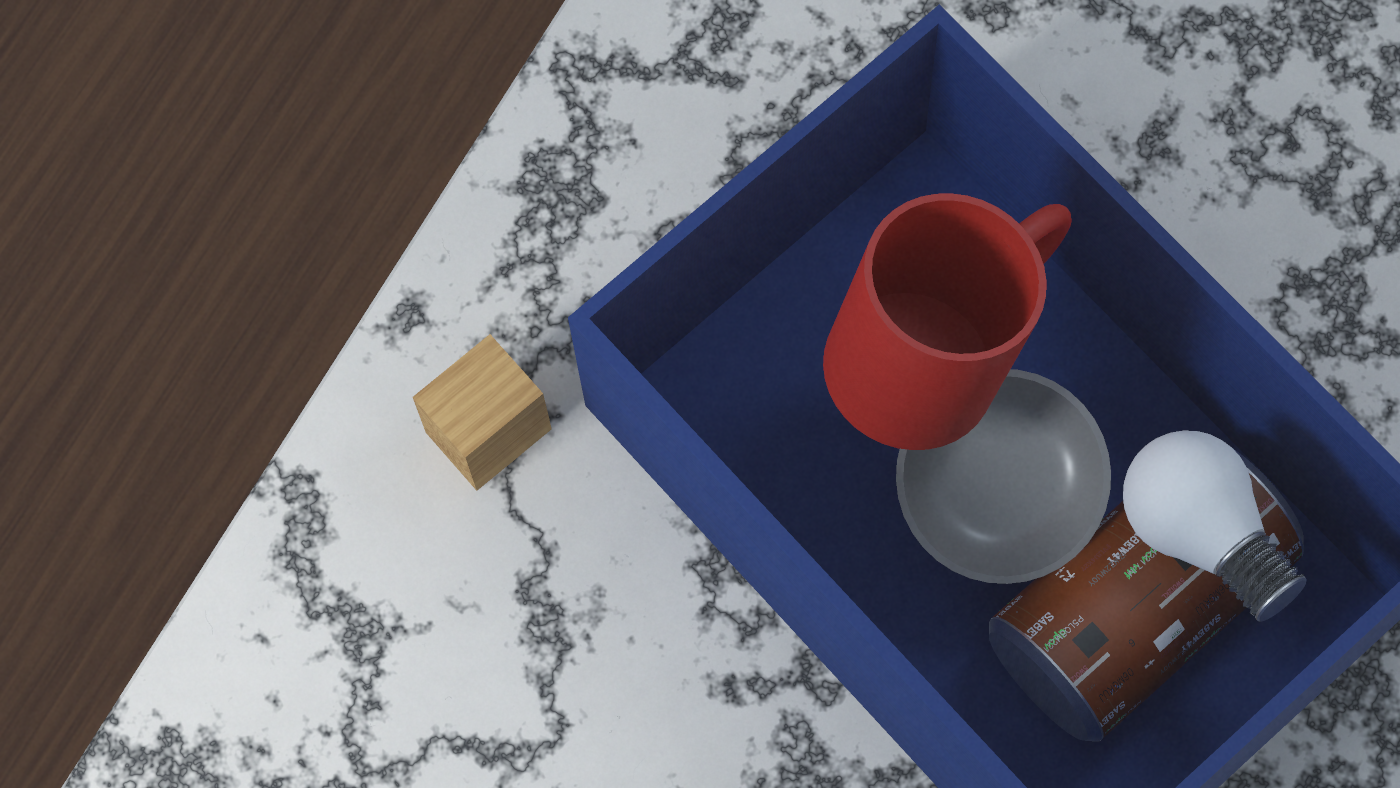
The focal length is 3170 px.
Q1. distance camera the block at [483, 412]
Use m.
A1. ~1.31 m

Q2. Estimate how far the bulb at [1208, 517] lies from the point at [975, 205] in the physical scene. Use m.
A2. ~0.15 m

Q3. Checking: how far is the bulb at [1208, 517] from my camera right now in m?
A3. ~1.23 m

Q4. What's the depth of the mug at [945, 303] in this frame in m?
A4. ~1.29 m

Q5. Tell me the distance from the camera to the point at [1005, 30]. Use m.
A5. ~1.41 m

